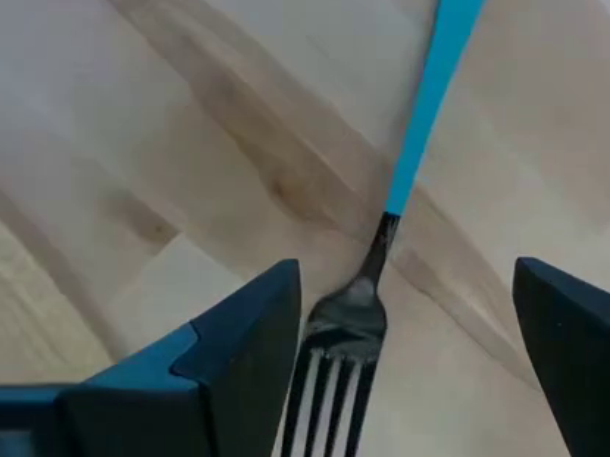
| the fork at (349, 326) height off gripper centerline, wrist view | 1.4 inches down |
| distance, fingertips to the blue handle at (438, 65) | 2.5 inches |
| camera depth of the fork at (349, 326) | 6.0 inches |
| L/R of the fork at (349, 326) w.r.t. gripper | left |
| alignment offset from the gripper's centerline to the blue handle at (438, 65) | 0.3 inches right / 1.8 inches up |
